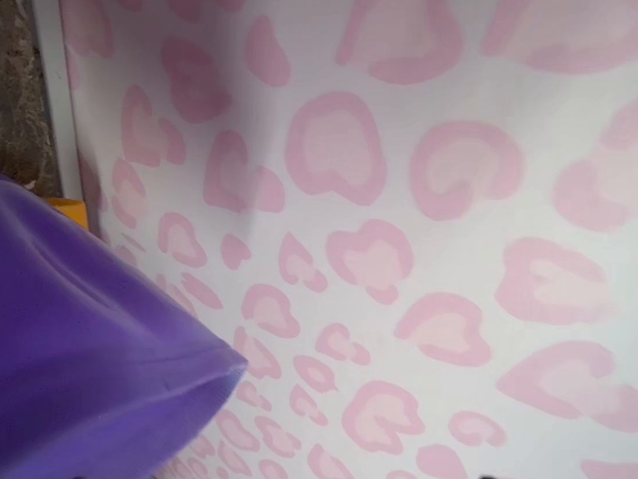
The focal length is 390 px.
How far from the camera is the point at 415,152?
0.776 ft

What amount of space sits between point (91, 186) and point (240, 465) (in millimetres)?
413

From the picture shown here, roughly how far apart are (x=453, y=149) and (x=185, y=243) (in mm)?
257

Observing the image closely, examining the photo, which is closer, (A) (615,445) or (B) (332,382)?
(A) (615,445)

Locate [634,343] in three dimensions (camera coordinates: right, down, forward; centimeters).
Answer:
(17.2, 5.5, 22.8)

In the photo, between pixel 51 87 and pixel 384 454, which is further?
pixel 384 454

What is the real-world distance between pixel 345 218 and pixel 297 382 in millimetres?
191

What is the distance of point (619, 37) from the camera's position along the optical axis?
0.18 metres

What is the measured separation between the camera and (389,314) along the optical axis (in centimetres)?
29.7

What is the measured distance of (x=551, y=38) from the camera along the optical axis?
19.0cm

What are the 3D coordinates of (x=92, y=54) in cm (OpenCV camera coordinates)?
(-18.9, -14.3, 31.9)

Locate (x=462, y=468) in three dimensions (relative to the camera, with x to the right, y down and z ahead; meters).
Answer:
(0.123, 0.186, 0.333)

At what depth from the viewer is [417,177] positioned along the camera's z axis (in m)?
0.24

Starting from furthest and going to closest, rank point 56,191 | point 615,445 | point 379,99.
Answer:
point 56,191 → point 615,445 → point 379,99

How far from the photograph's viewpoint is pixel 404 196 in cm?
25.1

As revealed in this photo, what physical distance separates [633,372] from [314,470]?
13.46 inches

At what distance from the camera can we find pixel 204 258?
0.37 m

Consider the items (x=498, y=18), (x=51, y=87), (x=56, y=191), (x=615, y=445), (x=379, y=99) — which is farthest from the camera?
(x=56, y=191)

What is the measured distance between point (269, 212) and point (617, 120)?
0.21 meters

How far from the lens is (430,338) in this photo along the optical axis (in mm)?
289

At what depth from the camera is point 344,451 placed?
40.4cm

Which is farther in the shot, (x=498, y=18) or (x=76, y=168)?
(x=76, y=168)

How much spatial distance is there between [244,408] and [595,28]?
1.467 feet
